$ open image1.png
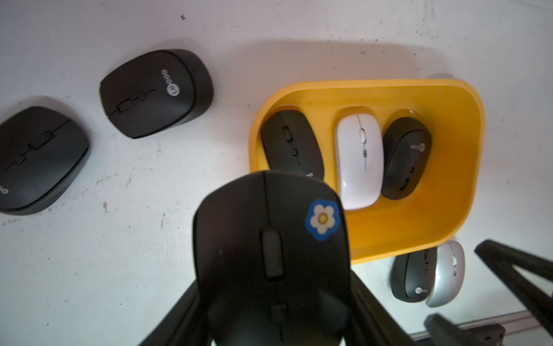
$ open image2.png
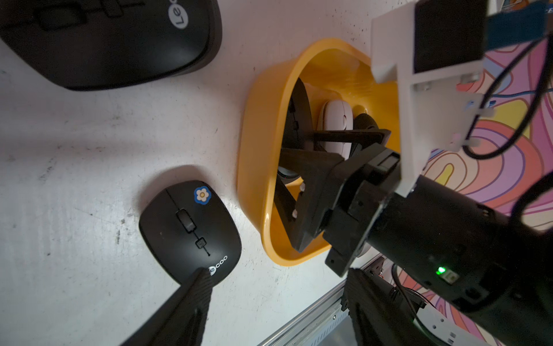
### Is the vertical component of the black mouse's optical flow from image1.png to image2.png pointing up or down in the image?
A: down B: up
A

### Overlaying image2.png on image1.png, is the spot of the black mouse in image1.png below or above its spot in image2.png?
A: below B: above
B

